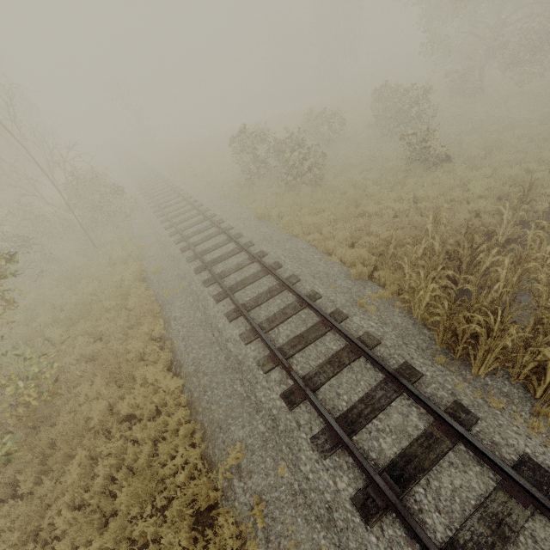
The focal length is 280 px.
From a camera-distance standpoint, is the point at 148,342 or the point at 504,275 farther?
the point at 148,342

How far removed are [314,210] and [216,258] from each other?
5.04m

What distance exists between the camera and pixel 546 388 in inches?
183

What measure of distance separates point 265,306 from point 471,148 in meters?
13.5

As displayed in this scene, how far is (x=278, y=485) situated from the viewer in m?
4.67

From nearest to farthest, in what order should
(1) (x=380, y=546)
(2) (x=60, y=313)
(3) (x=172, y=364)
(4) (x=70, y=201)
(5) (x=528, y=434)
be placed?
(1) (x=380, y=546) < (5) (x=528, y=434) < (3) (x=172, y=364) < (2) (x=60, y=313) < (4) (x=70, y=201)

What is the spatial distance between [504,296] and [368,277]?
3.35 m

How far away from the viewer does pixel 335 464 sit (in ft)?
15.1

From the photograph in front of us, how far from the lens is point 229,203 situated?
15.3 metres

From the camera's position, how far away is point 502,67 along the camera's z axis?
59.1 feet

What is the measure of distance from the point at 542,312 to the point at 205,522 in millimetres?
8005

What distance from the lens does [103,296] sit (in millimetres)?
11078

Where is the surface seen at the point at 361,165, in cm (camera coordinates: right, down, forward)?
(471, -597, 1498)

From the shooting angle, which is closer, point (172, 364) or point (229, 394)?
point (229, 394)

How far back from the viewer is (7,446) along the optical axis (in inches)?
210

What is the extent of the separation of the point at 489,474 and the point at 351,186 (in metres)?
12.3

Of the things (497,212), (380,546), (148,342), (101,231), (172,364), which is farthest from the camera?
(101,231)

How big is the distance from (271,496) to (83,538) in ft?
11.5

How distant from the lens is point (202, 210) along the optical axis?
14.2m

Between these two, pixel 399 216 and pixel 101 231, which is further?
pixel 101 231

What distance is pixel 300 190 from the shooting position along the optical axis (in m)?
15.1

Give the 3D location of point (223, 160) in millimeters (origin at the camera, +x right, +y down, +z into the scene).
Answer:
(-4460, -10006, 23984)
